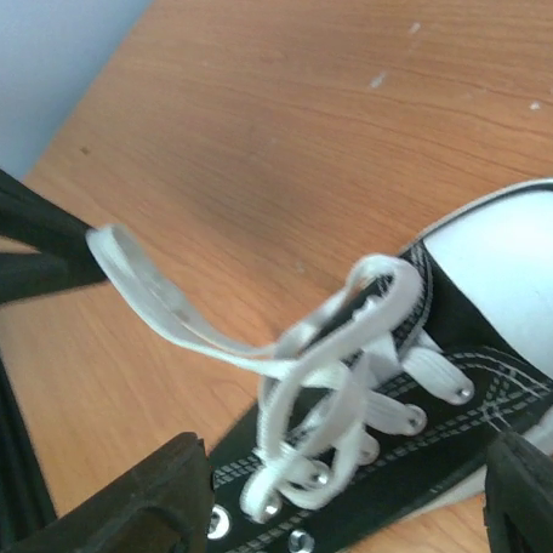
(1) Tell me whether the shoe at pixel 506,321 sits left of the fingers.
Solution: no
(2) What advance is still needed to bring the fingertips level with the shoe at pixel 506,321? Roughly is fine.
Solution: 0.05m
